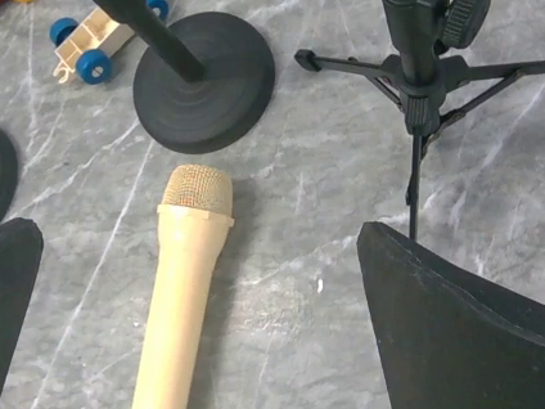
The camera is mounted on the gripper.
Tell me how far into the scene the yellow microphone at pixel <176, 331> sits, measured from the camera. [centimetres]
33.5
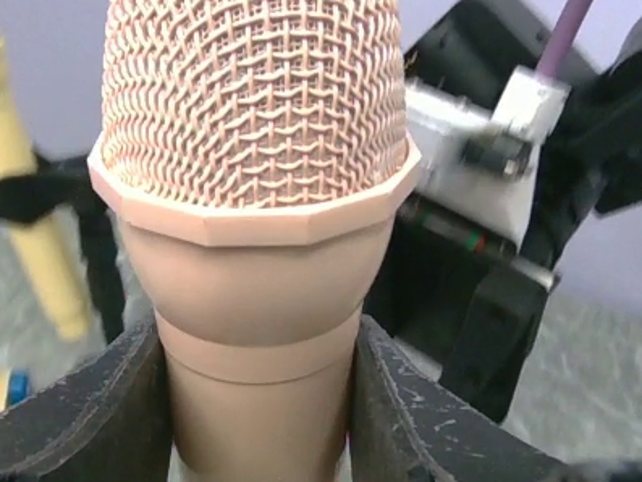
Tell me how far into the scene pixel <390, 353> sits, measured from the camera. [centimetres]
11.7
